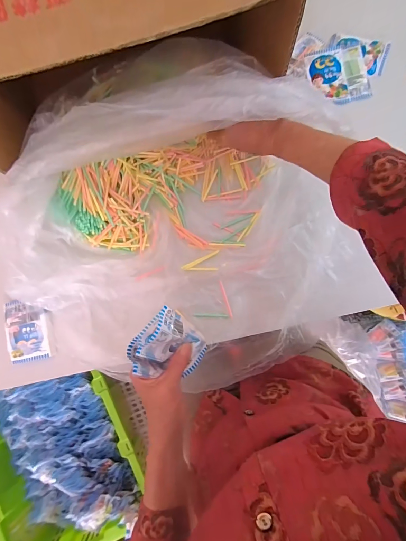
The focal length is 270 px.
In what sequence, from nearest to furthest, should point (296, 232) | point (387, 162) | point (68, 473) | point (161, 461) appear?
point (387, 162), point (161, 461), point (296, 232), point (68, 473)

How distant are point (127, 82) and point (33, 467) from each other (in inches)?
32.67

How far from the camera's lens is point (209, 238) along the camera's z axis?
470 millimetres

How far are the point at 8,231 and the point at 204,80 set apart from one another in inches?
13.47

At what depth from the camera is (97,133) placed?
1.134 feet

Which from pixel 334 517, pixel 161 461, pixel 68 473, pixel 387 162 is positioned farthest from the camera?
pixel 68 473

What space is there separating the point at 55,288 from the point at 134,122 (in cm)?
27.8

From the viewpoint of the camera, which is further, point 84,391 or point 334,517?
point 84,391

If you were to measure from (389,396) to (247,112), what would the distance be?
1.064m

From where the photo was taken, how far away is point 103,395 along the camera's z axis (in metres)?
0.641

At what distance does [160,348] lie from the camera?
1.049 ft

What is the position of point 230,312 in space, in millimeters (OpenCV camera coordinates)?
(47, 71, 455)

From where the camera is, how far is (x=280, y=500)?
0.253 meters

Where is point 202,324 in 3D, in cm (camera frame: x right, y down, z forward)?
(-0.1, 9.1, 46.2)

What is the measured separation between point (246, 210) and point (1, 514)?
0.858 metres

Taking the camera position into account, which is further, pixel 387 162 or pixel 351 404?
pixel 351 404

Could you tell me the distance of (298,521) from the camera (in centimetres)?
22.7

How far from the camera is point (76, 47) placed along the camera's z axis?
281 millimetres

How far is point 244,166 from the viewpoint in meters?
0.481

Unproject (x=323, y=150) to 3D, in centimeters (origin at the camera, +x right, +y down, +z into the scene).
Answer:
(15.0, -14.9, 33.7)

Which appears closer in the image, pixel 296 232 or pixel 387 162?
pixel 387 162

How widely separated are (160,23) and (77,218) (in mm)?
287

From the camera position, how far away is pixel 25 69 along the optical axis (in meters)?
0.285
